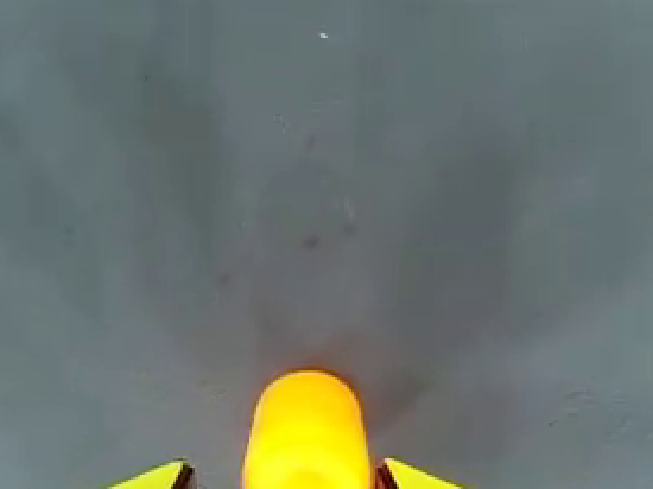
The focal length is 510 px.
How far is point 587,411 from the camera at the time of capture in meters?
0.14

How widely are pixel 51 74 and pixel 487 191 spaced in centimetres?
14.5

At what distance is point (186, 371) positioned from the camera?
5.66 inches

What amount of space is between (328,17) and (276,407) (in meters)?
0.12

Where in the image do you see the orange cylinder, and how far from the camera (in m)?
(307, 459), 0.095 m

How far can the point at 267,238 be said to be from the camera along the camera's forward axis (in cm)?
14.4

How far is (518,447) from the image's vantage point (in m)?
0.14

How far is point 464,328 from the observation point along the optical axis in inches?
5.67

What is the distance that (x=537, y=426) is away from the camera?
0.14 meters

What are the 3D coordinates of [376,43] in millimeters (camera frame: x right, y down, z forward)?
(15, -61, 144)

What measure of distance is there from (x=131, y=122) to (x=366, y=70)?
0.239 feet

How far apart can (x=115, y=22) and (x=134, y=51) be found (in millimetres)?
14

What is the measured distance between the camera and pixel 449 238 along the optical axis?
0.473ft

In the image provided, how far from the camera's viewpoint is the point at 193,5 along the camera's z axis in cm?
14.4

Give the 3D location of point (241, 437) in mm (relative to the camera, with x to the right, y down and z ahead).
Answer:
(-26, 59, 144)
